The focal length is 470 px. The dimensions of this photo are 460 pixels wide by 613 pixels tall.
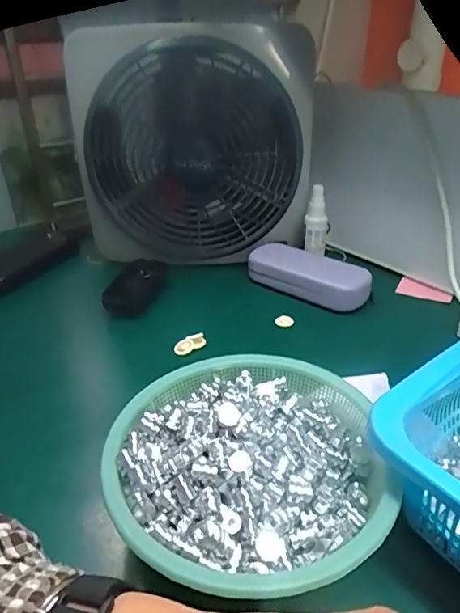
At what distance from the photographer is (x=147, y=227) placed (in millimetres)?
663

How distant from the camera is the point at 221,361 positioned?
0.387 meters

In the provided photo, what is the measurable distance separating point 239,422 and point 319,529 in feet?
0.284

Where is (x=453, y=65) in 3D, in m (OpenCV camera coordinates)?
(1.008, -1.088, 2.099)

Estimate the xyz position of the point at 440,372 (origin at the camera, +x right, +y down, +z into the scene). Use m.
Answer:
(0.142, 0.045, 0.315)

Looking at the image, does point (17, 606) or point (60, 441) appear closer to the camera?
point (17, 606)

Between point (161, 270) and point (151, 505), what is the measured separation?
1.325 feet

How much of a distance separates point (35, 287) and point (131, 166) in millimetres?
214

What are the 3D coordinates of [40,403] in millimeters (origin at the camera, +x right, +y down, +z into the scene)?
(-314, 161, 771)

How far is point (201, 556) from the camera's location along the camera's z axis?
0.836 feet

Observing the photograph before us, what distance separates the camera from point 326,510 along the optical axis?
295 millimetres

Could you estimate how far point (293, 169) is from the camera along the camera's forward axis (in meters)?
0.596

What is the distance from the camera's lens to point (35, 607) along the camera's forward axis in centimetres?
20.3

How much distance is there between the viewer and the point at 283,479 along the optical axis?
30.7 cm

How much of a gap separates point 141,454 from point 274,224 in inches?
16.76

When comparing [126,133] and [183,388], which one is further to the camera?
[126,133]

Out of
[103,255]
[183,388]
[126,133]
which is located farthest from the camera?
[103,255]

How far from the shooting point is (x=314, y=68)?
229.7 cm

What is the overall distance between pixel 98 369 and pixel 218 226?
334 millimetres

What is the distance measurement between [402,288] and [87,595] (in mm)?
511

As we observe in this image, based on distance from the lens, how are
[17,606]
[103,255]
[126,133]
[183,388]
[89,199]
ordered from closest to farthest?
[17,606] → [183,388] → [126,133] → [89,199] → [103,255]

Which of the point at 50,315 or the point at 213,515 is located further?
the point at 50,315

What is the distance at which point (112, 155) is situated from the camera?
1.911ft
